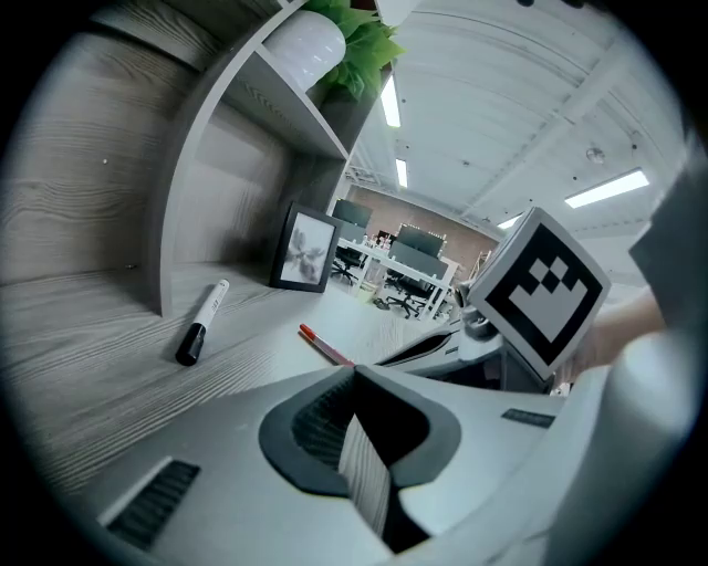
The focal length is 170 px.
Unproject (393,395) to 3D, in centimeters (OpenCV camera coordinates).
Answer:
(2.0, 5.5, 6.9)

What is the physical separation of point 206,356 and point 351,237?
2357mm

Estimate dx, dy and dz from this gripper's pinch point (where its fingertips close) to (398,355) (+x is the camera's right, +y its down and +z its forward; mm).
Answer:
(40, 25, 50)

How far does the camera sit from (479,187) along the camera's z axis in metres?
2.63

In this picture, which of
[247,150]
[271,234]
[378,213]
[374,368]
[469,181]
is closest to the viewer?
[374,368]

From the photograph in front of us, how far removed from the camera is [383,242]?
7.718 feet

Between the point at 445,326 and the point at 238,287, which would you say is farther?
the point at 238,287

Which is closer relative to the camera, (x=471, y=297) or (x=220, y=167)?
(x=471, y=297)

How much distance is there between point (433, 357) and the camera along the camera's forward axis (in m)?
0.10

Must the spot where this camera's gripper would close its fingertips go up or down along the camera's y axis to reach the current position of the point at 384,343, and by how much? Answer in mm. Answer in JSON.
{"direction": "down", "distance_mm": 46}

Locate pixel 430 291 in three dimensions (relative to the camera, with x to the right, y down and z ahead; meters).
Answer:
(1.274, 0.188, 2.544)

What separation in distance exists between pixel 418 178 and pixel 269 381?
451.8cm

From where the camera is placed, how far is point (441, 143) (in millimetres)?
2043

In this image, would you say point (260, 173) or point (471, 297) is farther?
point (260, 173)

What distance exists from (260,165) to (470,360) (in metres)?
0.40

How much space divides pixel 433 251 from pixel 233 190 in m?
2.23

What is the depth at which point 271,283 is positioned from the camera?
272 mm

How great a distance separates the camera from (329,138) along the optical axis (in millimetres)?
218

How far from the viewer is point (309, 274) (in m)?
0.32

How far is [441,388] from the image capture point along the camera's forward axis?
67 millimetres

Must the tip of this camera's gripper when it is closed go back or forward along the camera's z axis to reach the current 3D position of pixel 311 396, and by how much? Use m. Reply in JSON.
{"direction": "back", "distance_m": 0.042}

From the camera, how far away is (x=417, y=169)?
314.2 centimetres

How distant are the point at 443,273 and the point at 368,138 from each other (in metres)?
2.85

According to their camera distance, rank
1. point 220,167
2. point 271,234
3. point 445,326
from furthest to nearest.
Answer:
point 271,234
point 220,167
point 445,326

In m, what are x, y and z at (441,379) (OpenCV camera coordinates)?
(0.059, 0.066, 0.093)

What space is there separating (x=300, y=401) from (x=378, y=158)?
4.29 m

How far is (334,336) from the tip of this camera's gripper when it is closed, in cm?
11.5
